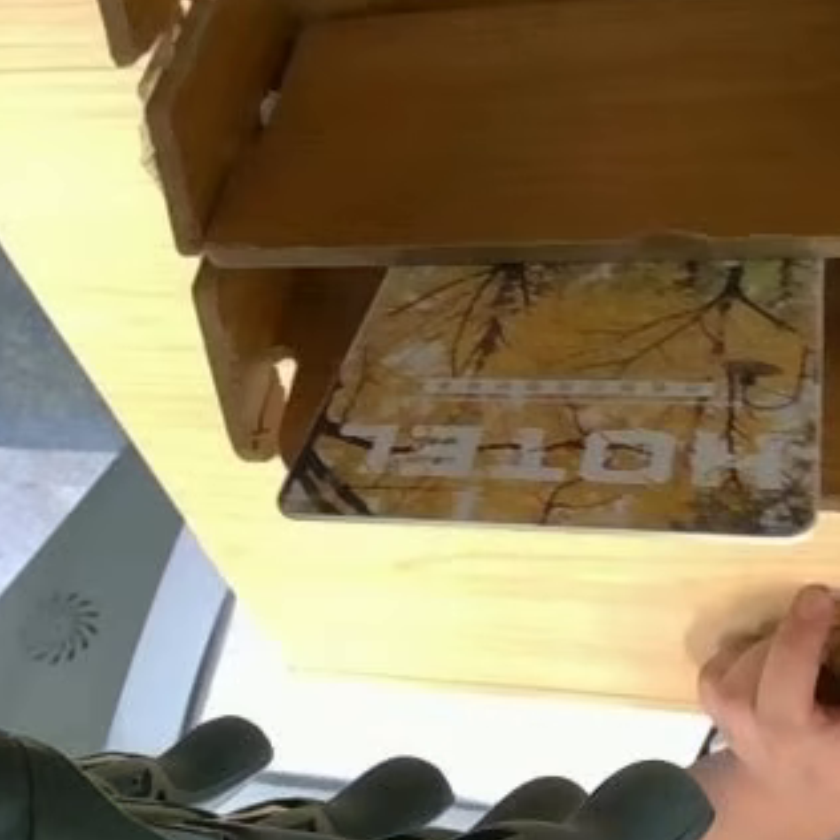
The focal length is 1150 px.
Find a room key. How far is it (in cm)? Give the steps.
Position in the image: (567, 394)
Edges: (330, 394), (820, 394)
Apparent size = 820 − 330 = 490 px
Physical size ≈ 5.5 cm
Distance = focal length × physical size / apparent size = 1150 × 5.5 / 490 = 12.9 cm
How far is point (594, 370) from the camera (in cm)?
13.1
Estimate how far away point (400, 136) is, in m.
0.166
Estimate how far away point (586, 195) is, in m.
0.150
